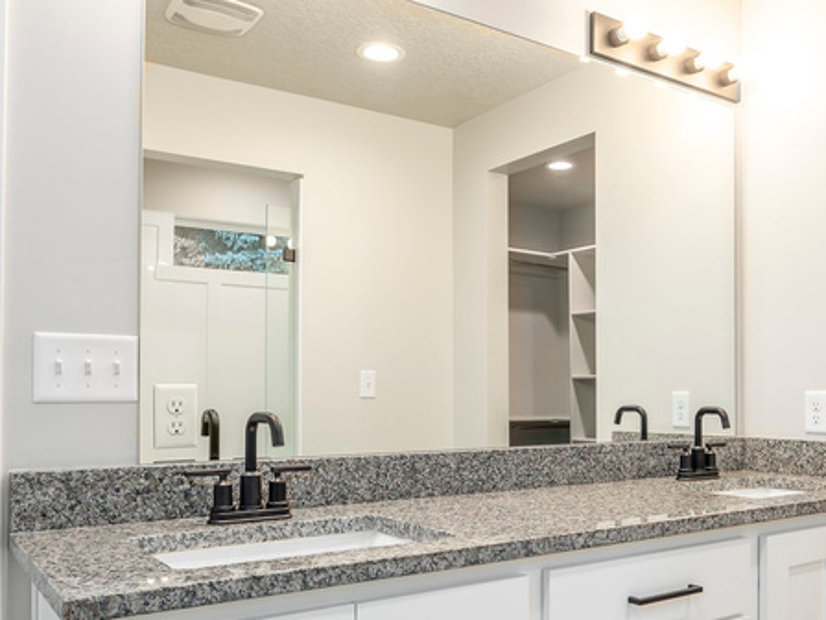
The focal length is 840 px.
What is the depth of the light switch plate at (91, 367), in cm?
152.2
